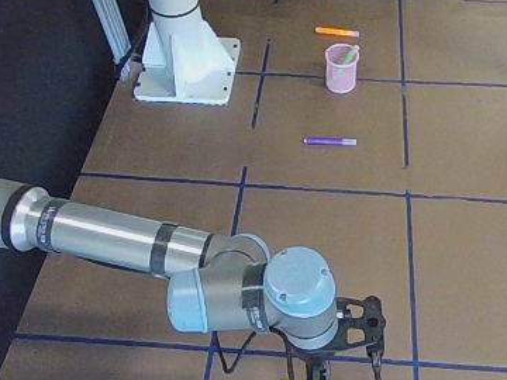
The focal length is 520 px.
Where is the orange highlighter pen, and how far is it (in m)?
(326, 30), 1.587 m
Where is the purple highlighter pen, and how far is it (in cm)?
(334, 141), 132.9 cm
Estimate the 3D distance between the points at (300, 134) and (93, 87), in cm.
66.0
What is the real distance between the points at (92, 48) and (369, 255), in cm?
99.4
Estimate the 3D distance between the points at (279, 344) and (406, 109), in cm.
73.0
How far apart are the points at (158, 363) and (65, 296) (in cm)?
26.1
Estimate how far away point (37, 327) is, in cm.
105.2
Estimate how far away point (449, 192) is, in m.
1.247
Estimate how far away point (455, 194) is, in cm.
124.1
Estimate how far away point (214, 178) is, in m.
1.267
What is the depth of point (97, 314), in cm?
106.6
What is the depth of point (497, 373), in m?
0.997
